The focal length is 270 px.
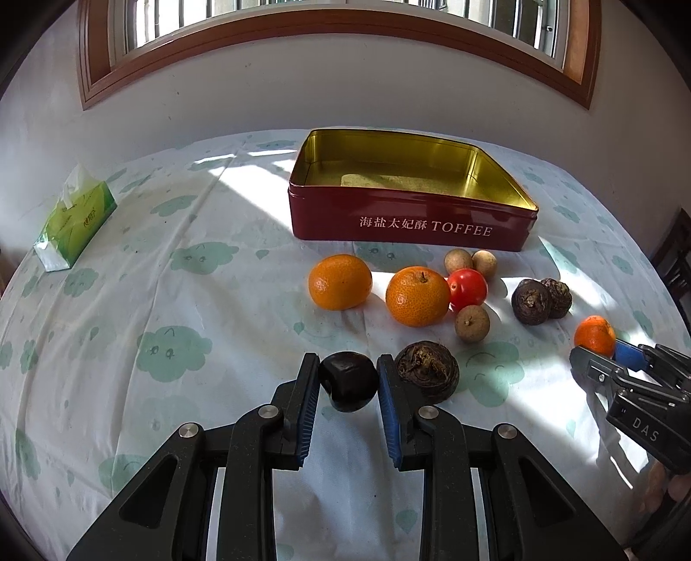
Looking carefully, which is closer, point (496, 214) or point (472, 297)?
point (472, 297)

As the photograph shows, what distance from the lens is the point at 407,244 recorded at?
0.743ft

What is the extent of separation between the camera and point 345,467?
114 mm

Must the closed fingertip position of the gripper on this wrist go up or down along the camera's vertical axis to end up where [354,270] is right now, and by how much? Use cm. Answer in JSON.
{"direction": "up", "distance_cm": 4.8}

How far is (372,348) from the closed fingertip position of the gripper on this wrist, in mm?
34

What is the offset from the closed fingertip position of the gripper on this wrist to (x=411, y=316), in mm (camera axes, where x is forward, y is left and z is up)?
(27, -39, 20)

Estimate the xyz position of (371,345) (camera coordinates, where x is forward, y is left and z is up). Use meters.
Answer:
(0.162, -0.015, -0.034)

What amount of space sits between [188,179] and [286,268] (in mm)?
267

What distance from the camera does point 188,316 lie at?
17.0 centimetres

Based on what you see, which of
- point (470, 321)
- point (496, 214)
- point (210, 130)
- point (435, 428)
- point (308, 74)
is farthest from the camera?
point (210, 130)

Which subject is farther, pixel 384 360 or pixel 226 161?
pixel 226 161

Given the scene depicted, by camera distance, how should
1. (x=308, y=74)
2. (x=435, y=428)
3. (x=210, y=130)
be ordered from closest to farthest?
(x=435, y=428), (x=308, y=74), (x=210, y=130)

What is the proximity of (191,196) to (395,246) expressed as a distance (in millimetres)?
259

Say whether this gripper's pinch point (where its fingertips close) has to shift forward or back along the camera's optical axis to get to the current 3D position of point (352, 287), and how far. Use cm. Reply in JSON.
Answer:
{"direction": "forward", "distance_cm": 3.3}

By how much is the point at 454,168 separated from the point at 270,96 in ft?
1.517

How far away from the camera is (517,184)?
22.9cm

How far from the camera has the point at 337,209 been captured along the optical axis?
0.667ft

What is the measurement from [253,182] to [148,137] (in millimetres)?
558

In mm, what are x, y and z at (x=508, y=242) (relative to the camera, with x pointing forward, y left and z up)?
(219, -156, 48)

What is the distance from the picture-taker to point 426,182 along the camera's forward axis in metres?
0.309

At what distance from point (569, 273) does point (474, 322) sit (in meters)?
0.183

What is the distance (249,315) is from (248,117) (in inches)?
22.91

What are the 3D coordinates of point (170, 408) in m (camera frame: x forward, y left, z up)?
(0.125, 0.109, -0.072)

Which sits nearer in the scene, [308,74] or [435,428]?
[435,428]

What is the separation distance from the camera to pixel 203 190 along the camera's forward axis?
29.2cm

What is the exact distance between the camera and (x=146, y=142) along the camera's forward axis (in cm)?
49.6

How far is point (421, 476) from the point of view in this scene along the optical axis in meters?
0.111
